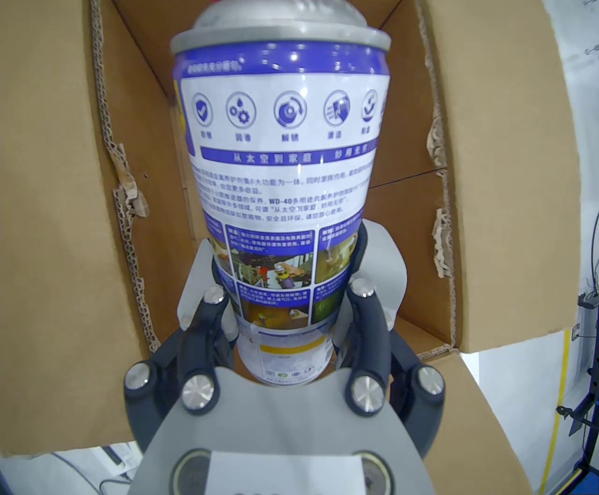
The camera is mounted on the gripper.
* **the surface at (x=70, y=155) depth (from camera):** 5 inches
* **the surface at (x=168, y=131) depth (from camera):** 9 inches
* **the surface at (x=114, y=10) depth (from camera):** 5 inches
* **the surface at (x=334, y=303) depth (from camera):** 4 inches
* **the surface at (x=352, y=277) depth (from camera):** 4 inches
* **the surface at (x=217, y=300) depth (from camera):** 3 inches
